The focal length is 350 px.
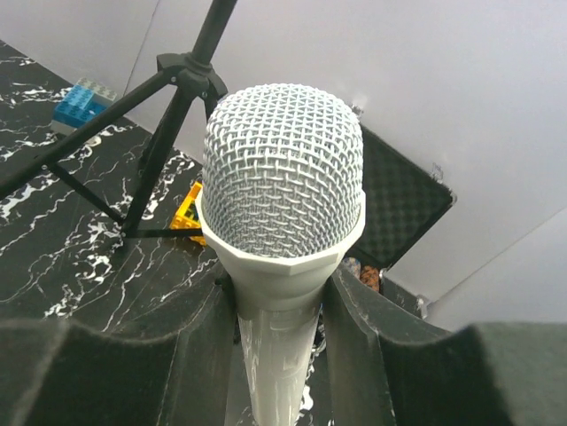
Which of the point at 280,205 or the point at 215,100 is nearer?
the point at 280,205

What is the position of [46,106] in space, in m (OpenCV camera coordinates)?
(-0.400, -0.186, 0.579)

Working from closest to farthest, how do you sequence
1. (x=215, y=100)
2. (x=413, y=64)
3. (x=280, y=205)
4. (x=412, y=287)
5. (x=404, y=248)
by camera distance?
(x=280, y=205) < (x=215, y=100) < (x=413, y=64) < (x=404, y=248) < (x=412, y=287)

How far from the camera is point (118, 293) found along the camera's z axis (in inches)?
16.53

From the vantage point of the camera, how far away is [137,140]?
64.6 cm

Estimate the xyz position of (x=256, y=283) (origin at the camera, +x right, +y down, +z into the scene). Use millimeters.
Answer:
(-8, 19, 99)

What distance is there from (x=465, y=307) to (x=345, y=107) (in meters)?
0.730

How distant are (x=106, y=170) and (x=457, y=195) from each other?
62.1 cm

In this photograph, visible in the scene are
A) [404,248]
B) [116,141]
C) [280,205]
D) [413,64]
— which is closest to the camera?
[280,205]

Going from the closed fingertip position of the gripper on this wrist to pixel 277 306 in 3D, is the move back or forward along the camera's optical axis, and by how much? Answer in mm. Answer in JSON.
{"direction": "back", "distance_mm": 39}

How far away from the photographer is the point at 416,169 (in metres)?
0.619

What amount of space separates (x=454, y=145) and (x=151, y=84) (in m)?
0.513

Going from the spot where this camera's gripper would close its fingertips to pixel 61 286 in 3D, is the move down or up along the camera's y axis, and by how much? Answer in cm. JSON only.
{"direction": "down", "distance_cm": 5.9}

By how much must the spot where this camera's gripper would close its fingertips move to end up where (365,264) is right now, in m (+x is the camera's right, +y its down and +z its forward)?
(0.163, 0.076, 0.538)

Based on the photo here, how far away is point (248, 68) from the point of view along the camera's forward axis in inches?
23.76

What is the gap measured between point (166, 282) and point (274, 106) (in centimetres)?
42.7

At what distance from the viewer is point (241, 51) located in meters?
0.591

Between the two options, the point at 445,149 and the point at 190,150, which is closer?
the point at 445,149

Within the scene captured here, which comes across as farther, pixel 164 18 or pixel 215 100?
pixel 164 18

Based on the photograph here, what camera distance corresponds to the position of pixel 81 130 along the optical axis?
323mm

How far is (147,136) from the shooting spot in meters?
0.672

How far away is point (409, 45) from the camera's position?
545mm

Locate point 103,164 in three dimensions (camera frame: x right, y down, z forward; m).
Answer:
(-0.291, -0.083, 0.555)

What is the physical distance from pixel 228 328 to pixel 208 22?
0.962ft

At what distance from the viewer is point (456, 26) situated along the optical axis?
0.520 m

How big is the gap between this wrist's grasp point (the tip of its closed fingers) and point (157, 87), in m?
0.252

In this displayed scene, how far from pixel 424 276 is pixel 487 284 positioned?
124mm
